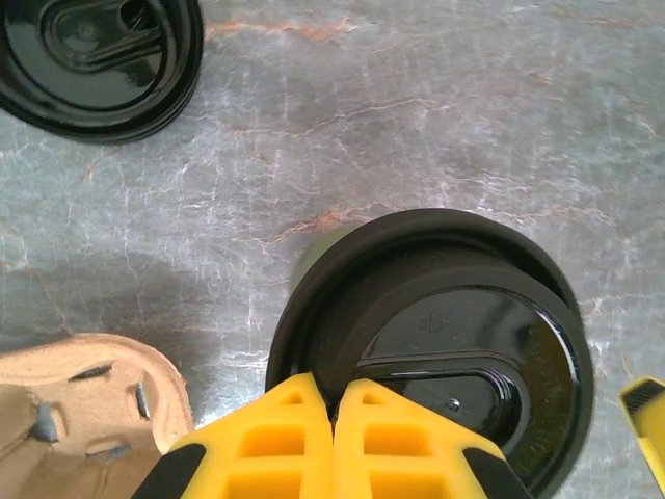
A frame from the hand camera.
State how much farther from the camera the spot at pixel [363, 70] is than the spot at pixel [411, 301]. 5.5in
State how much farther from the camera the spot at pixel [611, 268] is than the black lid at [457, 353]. 7.1in
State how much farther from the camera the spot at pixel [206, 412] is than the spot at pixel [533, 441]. 4.9in
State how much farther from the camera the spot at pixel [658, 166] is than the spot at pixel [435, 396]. 6.9in
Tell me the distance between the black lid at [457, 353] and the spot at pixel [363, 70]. 7.0in
